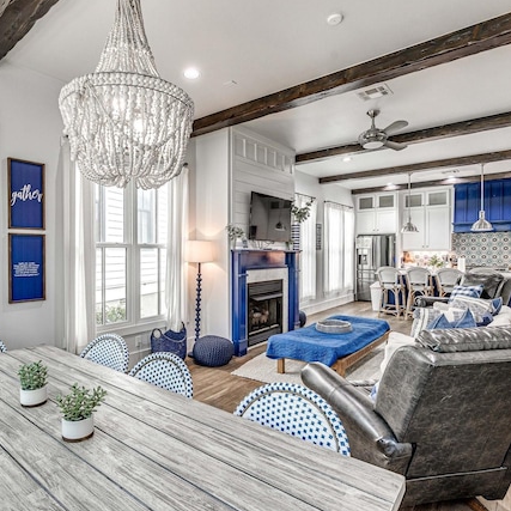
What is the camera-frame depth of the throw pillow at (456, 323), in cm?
270.3
